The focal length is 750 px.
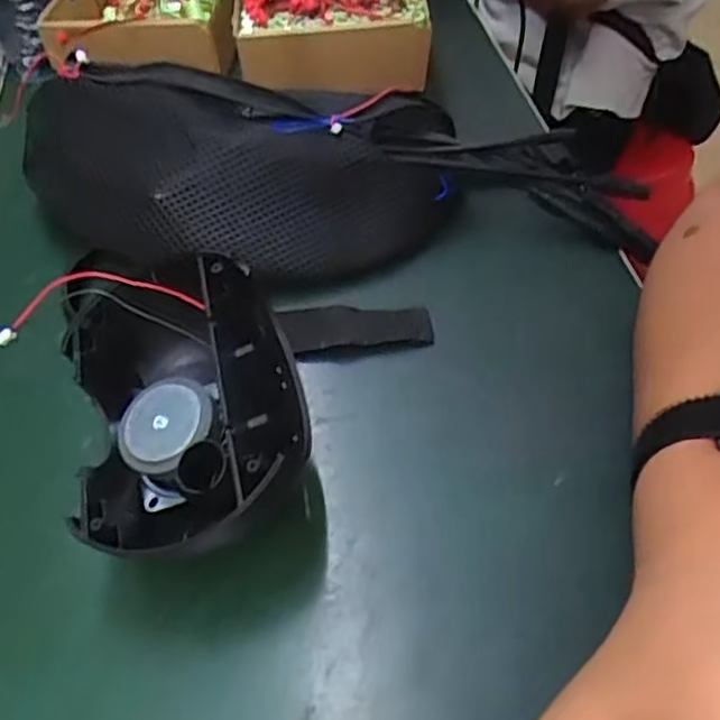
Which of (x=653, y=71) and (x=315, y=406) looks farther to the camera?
(x=653, y=71)

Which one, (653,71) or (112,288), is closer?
(112,288)

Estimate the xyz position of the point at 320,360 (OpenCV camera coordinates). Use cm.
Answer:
(-2.1, 0.0, 39.9)

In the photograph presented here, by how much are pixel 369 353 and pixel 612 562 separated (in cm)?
15.8

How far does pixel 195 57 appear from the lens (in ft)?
1.781

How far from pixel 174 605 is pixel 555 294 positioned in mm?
261

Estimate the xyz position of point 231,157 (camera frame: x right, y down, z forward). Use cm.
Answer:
(-7.1, -11.3, 41.5)

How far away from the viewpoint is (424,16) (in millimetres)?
525

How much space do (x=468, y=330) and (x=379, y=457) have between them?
9.5cm

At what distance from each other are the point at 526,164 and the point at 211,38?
0.806ft

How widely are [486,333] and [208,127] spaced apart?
0.192 meters

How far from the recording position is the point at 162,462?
0.310 metres

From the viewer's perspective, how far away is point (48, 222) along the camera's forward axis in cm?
45.3

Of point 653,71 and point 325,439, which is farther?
point 653,71

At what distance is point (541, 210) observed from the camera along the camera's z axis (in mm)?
445

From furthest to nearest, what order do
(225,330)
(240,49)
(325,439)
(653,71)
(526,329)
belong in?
(653,71)
(240,49)
(526,329)
(325,439)
(225,330)

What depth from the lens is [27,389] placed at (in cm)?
40.4

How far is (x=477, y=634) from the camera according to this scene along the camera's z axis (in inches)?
12.14

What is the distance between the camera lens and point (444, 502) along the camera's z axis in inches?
13.50

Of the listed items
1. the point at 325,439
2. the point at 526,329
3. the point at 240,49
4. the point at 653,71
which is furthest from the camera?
the point at 653,71

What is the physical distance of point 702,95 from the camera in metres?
0.887

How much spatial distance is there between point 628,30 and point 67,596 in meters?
0.720

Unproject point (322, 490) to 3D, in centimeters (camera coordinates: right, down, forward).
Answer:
(-1.8, 6.1, 34.9)
